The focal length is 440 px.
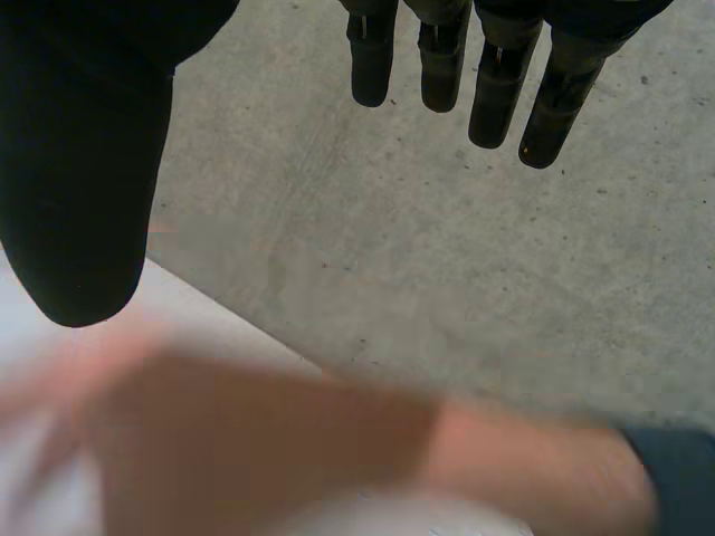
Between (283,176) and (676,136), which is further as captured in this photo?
(283,176)

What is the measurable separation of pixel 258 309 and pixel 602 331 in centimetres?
53.1

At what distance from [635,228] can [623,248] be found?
30mm

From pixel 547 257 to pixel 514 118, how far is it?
20.3 cm

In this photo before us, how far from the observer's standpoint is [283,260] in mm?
729

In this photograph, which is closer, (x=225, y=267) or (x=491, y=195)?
(x=491, y=195)

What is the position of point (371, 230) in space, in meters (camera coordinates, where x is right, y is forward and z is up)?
(0.028, 0.689, 0.053)

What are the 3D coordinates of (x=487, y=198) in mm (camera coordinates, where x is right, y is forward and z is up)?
(196, 642, 97)

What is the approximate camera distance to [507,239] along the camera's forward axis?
641 millimetres

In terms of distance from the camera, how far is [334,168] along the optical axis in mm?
693

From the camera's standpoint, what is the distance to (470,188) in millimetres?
646

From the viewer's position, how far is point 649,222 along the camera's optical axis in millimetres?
594

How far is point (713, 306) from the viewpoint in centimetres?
58.6

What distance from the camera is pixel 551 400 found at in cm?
64.9

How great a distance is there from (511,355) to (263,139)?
516 mm

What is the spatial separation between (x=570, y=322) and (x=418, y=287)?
223 millimetres

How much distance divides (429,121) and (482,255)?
21.3 cm

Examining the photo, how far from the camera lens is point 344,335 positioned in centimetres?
71.6

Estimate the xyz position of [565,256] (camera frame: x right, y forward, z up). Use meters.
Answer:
(0.302, 0.624, 0.012)

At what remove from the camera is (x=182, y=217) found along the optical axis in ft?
2.515

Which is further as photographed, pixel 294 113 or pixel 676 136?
pixel 294 113
